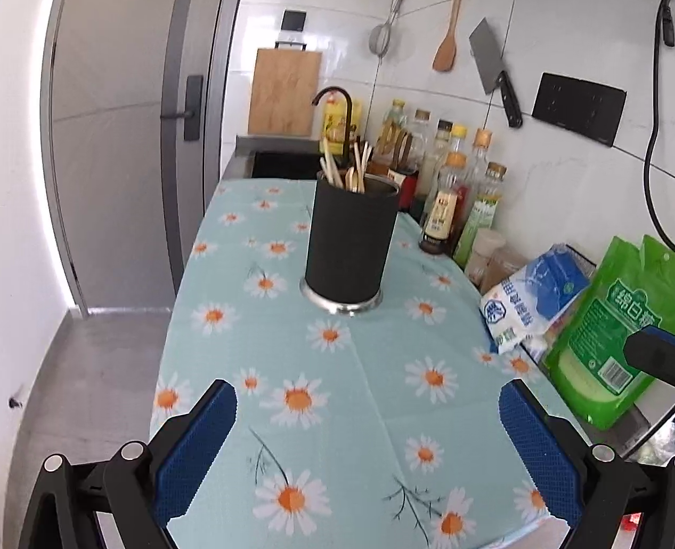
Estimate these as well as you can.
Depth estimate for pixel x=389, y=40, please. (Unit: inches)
Looks like 40.9 inches.
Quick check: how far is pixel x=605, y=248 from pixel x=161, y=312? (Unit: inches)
Approximately 74.1 inches.
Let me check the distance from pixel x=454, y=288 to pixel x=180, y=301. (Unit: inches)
16.9 inches
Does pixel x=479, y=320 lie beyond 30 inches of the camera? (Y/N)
N.
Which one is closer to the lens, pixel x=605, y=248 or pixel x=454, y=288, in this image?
Closer: pixel x=605, y=248
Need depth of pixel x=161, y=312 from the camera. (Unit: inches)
Maybe 64.3 inches.
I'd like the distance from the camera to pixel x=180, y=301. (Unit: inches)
Pixel x=180, y=301 sits about 16.3 inches away.
